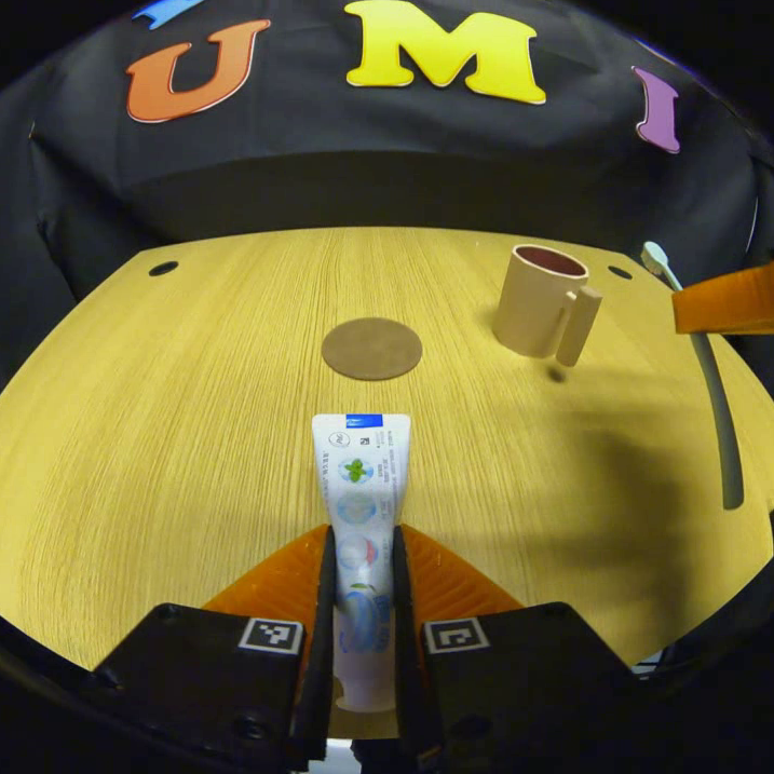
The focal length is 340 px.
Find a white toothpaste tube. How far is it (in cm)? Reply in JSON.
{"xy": [360, 440], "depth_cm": 14.6}
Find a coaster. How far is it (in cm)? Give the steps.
Location: (369, 349)
Edge pixels: (322, 349), (421, 349)
Apparent size = 421 - 322 = 99 px
Real size: about 9.0 cm
Distance = focal length * real size / apparent size = 340 * 9.0 / 99 = 30.9 cm
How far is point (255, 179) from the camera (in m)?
0.446
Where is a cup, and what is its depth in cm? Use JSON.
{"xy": [547, 308], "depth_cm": 26.7}
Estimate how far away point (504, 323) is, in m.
0.306
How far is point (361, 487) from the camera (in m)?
0.141
